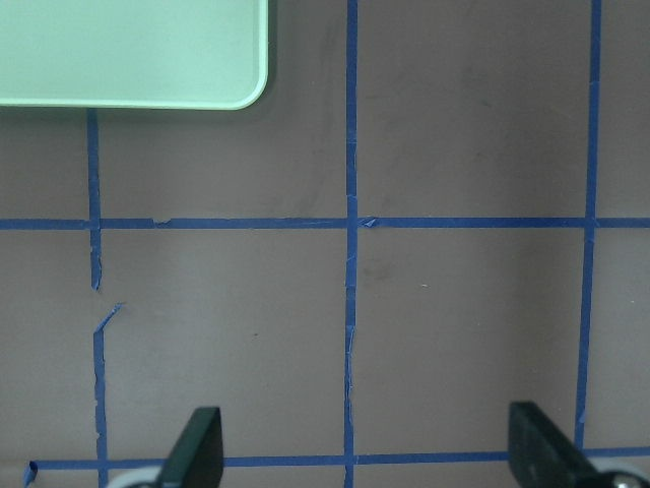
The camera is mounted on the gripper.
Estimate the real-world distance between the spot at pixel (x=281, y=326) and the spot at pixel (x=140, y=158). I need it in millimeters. Just about 209 mm.
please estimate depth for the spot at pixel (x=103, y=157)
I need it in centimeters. It's 44.2 cm away.
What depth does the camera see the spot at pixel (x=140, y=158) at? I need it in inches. Roughly 17.5 in from the viewpoint.
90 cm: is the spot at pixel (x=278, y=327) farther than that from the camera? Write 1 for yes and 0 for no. 0
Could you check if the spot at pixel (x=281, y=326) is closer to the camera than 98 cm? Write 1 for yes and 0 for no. 1
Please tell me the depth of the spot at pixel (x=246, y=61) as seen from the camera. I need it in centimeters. Close to 43.7 cm.
